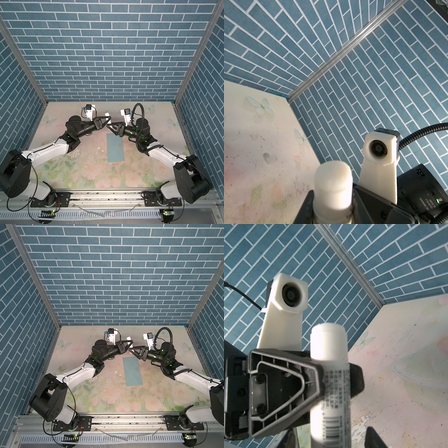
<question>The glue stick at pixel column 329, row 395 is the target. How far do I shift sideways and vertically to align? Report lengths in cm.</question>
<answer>0.2 cm to the right, 3.3 cm up</answer>
